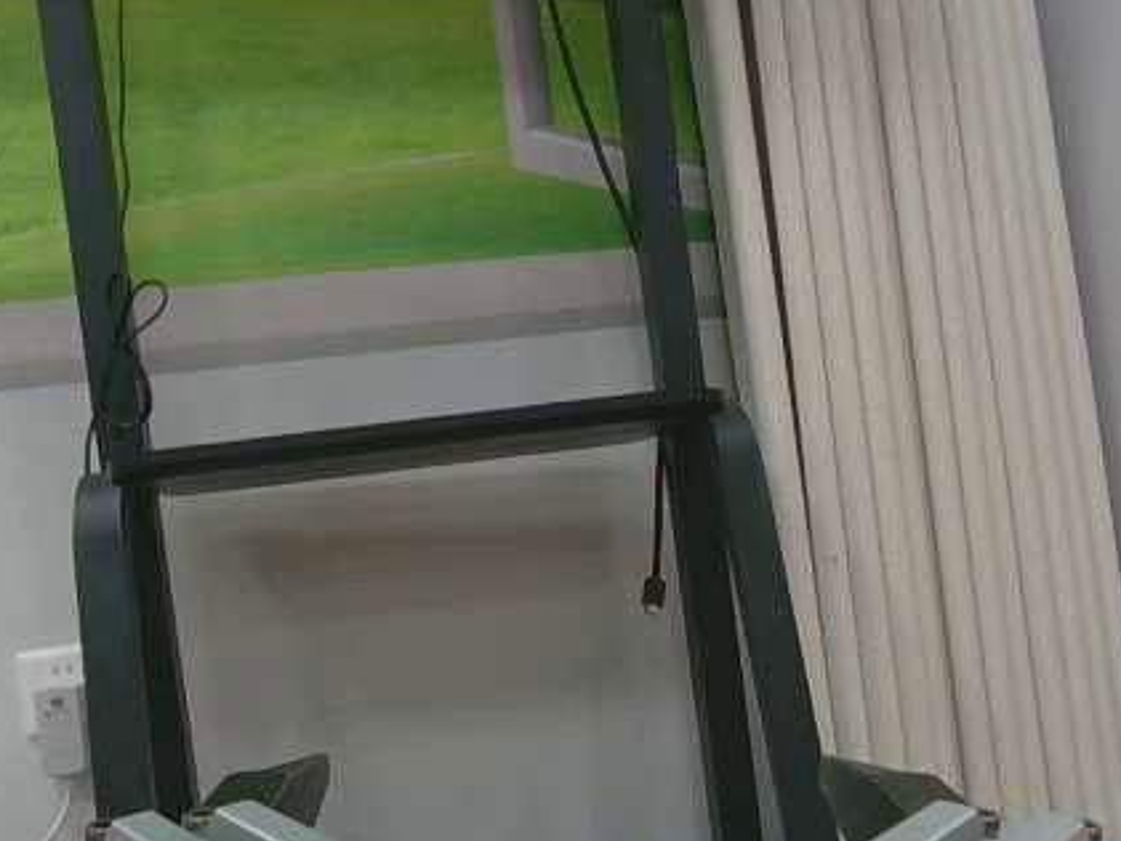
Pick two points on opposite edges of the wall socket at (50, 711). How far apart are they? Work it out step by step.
True size ≈ 12.0 cm
Edges: (50, 648), (50, 773)
Size in pixels = 773 - 648 = 125 px
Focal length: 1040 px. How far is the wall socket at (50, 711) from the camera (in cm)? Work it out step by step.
Distance = focal length · true size / size in pixels = 1040 · 12.0 / 125 = 99.8 cm
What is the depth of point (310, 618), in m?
1.068
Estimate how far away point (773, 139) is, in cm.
101.6
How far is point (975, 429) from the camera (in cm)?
104.6
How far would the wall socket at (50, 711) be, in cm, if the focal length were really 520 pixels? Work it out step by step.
Distance = focal length · true size / size in pixels = 520 · 12.0 / 125 = 49.9 cm
